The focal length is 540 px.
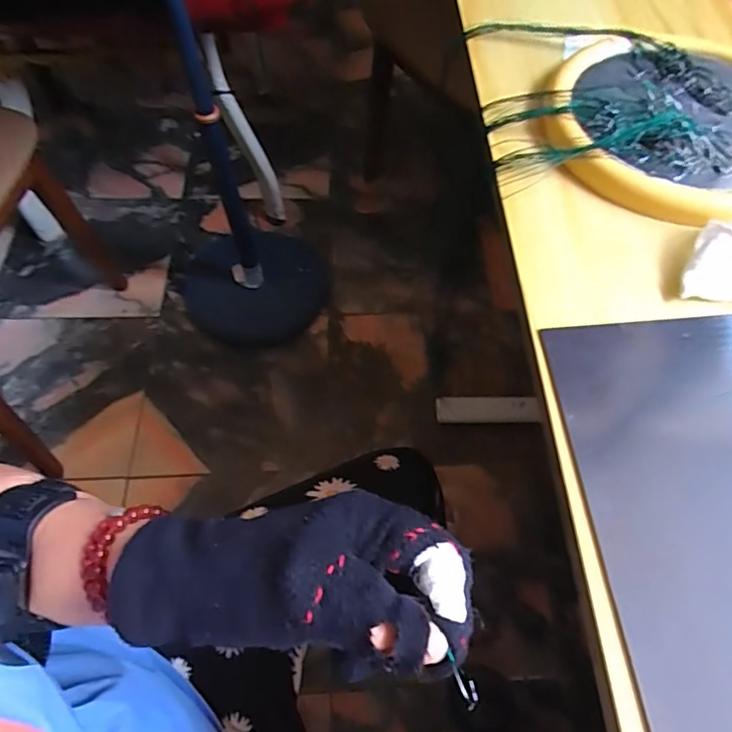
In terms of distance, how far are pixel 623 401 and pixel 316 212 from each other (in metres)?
1.311

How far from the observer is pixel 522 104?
37.4 centimetres

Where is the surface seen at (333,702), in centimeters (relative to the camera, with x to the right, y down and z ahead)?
(-5.5, 57.2, 88.4)

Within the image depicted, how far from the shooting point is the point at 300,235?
1.435m

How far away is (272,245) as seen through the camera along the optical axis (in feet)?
4.607

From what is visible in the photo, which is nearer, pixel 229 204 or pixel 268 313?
pixel 268 313

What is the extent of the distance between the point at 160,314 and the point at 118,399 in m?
0.236

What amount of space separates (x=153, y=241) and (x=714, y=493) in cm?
144.8

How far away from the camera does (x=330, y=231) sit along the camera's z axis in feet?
4.778

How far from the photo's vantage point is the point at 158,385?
1.211m

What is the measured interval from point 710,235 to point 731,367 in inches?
3.16

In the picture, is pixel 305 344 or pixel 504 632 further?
pixel 305 344

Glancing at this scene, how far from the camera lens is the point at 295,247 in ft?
4.635

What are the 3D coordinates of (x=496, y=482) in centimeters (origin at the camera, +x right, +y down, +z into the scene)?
(27.0, 23.9, 107.2)

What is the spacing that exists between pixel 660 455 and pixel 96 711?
1.161ft

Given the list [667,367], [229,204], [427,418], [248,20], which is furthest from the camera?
[229,204]

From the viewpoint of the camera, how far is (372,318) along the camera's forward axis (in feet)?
4.352

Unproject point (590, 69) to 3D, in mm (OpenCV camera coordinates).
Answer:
(165, -215, 395)

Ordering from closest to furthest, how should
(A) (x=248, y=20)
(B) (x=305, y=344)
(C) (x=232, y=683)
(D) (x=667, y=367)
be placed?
(D) (x=667, y=367)
(C) (x=232, y=683)
(A) (x=248, y=20)
(B) (x=305, y=344)

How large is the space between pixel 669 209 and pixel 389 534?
262 millimetres

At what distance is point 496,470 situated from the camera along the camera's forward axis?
107.8 cm

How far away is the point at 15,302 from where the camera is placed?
1338 millimetres

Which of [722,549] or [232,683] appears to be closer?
[722,549]
